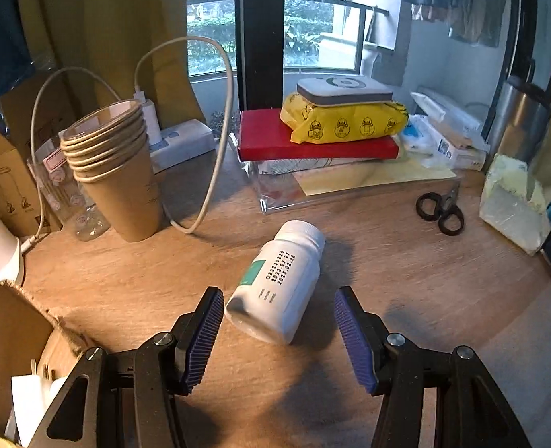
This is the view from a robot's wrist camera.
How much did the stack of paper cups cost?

Can't tell from the photo

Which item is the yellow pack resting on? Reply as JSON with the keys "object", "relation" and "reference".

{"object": "yellow pack", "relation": "on", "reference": "red box"}

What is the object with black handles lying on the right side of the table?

A pair of scissors

Measure the white pill bottle near x=282, y=280 to the wooden desk near x=423, y=284, straight line. In cm, please.

About 12.0 cm

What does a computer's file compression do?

It encodes data so that a file takes up less storage space.

